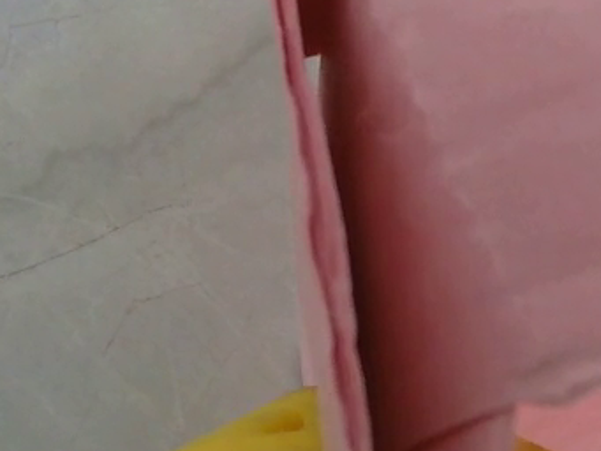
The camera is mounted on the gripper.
Q1. what is distance of the surface at 2,379 to the camera
Answer in a sentence.
A1. The distance from the camera to the surface at 2,379 is 0.13 m.

Q2. how far away is the surface at 233,397 from the surface at 2,379
Answer in a sentence.
A2. The vector from the surface at 2,379 to the surface at 233,397 has a length of 0.04 m.

Q3. Next, the distance between the surface at 41,413 and the surface at 189,217. Reply in plain English.
A3. Straight-line distance, the surface at 41,413 to the surface at 189,217: 0.04 m.

Q4. Camera-to-surface at 513,41 range? Answer in a sentence.
A4. The depth of the surface at 513,41 is 0.13 m.

Q5. What distance separates the surface at 41,413 from the camera? Answer in a sentence.
A5. The camera is separated from the surface at 41,413 by 0.13 m.

Q6. please estimate depth for the surface at 187,118
Answer in a sentence.
A6. The surface at 187,118 appears at a camera distance of 0.14 m.

Q7. Find the distance between the surface at 233,397 and the camera. Answer in a sentence.
A7. The estimated depth of the surface at 233,397 from the camera is 0.13 m.

